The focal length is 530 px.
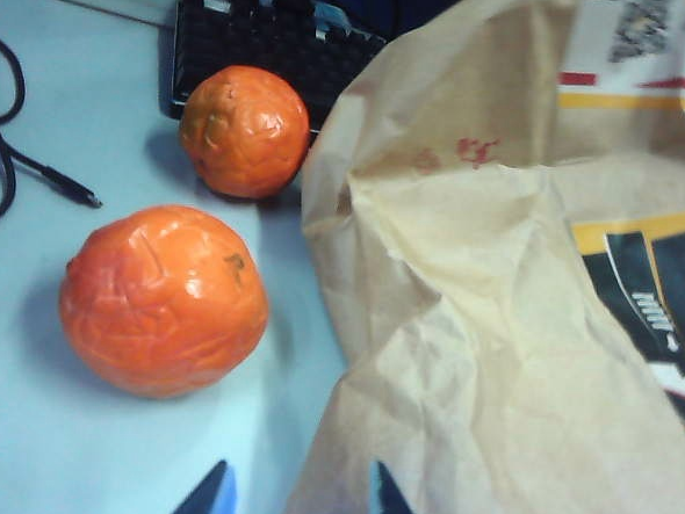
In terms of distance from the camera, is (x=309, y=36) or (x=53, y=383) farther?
(x=309, y=36)

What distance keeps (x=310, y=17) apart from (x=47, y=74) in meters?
0.22

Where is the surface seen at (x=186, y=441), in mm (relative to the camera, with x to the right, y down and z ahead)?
(-64, 76, 220)

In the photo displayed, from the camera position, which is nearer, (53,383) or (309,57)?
(53,383)

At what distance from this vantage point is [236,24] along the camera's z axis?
417 mm

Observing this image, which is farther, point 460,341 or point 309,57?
point 309,57

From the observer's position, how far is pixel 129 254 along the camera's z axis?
18.8 cm

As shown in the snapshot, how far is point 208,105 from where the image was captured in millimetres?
293

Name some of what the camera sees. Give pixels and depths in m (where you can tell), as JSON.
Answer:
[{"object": "black cable", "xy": [55, 178]}, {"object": "black keyboard", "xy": [273, 49], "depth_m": 0.415}]

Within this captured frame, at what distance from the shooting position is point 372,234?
0.806ft

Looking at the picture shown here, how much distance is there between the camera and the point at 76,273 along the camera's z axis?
0.19 meters

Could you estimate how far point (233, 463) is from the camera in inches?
8.68

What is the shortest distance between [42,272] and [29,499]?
106 mm

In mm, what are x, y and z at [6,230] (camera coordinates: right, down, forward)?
(-162, -13, 259)

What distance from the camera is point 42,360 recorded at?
0.729 feet

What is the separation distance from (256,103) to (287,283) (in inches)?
4.05

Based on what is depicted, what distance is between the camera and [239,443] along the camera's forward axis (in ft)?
0.74

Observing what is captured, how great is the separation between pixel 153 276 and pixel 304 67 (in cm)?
27.9
